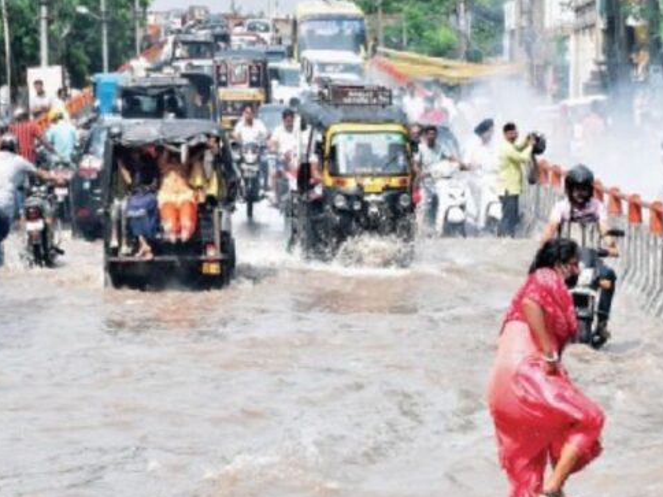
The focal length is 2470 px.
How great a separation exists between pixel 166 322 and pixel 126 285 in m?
3.36

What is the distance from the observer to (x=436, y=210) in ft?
113

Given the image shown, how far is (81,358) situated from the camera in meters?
20.3

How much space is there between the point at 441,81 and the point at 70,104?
16286 mm

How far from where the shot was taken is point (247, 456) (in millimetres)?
14450

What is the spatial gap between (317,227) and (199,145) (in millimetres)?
3218

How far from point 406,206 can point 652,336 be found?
816 centimetres

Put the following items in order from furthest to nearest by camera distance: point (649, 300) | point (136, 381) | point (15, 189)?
point (15, 189) > point (649, 300) > point (136, 381)

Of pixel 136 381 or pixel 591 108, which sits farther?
pixel 591 108

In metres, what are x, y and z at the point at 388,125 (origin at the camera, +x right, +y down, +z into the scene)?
(0.69, -1.50, 30.15)

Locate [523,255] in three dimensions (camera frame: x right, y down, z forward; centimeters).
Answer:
(237, 8, 3037)

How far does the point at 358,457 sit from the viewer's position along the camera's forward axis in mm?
14709

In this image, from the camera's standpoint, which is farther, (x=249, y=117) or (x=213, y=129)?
(x=249, y=117)

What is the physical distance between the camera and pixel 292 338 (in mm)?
21590

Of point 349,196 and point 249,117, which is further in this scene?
point 249,117

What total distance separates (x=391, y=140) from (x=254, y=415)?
13726mm

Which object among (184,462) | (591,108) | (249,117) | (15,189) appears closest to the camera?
(184,462)

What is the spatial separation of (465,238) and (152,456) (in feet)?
62.5

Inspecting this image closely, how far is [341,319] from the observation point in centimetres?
2329

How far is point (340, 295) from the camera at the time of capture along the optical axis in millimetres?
25846

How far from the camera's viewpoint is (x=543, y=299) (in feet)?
37.1

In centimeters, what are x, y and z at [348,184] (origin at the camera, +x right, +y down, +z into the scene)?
(20, -77, 2956)

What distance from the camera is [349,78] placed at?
7416 cm
